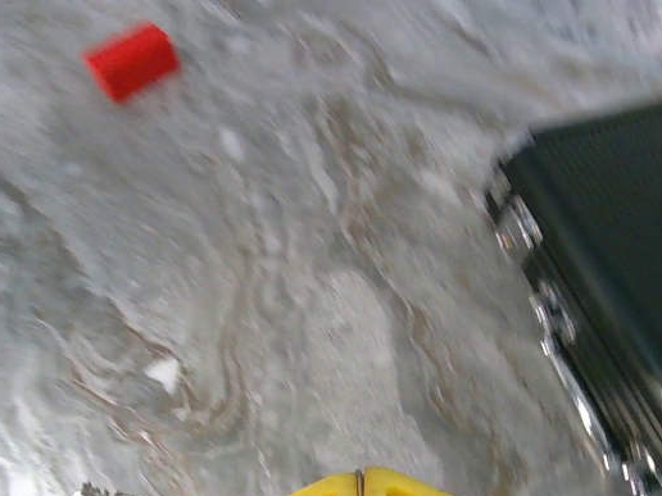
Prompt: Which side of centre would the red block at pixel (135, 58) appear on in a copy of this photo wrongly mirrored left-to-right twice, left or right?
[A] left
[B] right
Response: A

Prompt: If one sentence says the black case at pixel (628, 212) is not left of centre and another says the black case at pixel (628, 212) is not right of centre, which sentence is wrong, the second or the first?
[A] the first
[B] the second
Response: B

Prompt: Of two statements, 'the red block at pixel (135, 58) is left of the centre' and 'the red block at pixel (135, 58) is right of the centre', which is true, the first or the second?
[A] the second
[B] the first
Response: B

